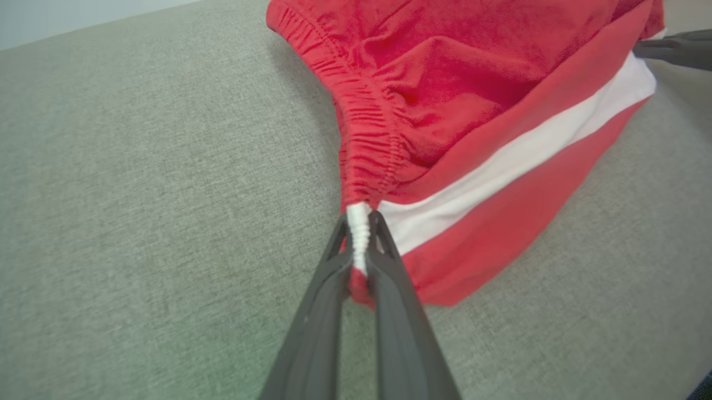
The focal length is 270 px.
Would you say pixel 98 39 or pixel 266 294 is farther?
pixel 98 39

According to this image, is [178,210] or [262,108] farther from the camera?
[262,108]

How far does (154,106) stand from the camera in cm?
15.8

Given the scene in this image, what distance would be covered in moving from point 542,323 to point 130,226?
187 mm

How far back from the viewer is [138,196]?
127 millimetres

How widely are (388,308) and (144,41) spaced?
0.274 metres

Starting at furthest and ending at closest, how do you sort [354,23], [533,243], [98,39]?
[98,39] > [354,23] > [533,243]

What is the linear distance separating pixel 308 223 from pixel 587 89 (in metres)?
0.186

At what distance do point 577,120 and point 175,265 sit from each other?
0.738 feet

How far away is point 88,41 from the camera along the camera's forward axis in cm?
21.3

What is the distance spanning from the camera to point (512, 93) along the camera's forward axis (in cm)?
15.6

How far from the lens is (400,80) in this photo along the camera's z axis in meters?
0.144

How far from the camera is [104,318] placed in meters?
0.102

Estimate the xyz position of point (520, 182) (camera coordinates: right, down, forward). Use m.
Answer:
(0.086, -0.015, 0.140)

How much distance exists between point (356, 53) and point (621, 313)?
0.608 feet

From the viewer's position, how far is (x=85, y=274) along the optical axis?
0.356 feet

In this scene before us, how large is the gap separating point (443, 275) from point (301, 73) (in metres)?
0.154

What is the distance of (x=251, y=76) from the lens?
0.571ft

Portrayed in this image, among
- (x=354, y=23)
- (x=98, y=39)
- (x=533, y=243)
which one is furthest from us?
(x=98, y=39)

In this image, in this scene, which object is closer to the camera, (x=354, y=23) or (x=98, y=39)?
(x=354, y=23)

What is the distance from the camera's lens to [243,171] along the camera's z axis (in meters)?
0.136

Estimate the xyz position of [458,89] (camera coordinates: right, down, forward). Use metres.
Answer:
(0.059, -0.071, 0.156)

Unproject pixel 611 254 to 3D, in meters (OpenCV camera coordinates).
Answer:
(0.127, 0.022, 0.129)
